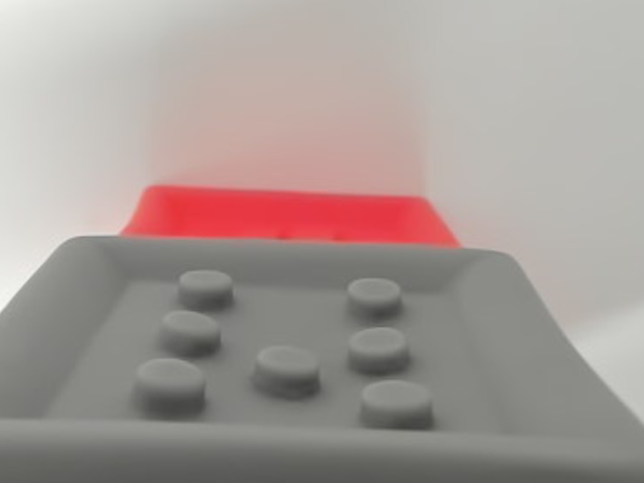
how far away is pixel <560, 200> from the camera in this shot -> 6.6 inches
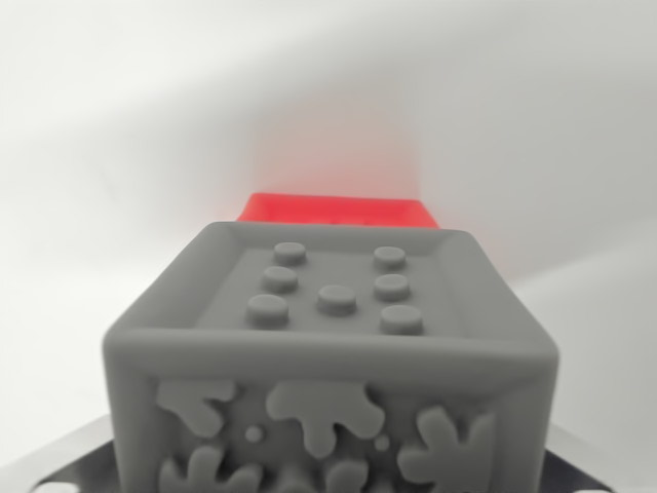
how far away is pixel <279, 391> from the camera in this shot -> 2.7 inches
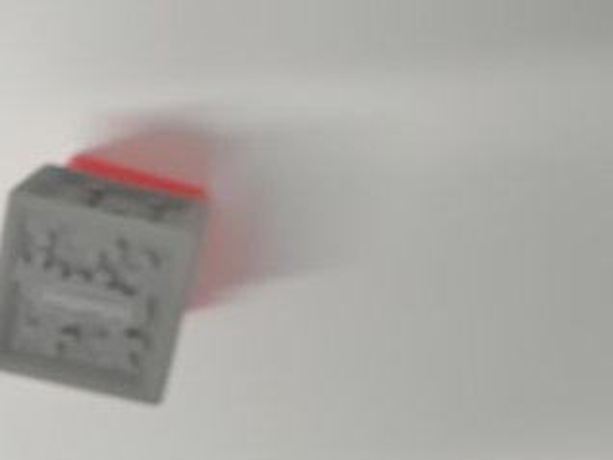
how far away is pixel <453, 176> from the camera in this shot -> 14.9 inches
